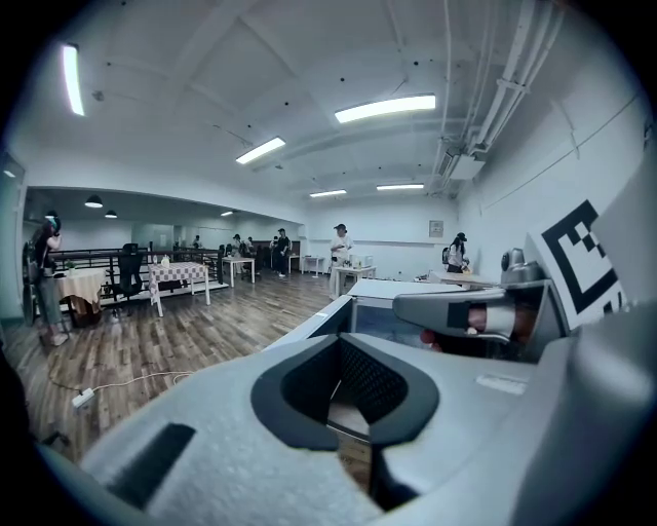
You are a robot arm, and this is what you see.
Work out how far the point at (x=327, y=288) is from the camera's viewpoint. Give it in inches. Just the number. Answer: 172.8
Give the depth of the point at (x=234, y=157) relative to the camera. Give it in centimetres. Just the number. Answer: 322.1
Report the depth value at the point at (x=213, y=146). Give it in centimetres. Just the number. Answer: 264.3
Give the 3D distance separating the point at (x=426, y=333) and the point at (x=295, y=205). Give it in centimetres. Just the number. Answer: 608.8
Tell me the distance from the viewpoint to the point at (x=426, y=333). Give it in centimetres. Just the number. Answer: 13.2
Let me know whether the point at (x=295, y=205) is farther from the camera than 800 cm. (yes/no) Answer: no
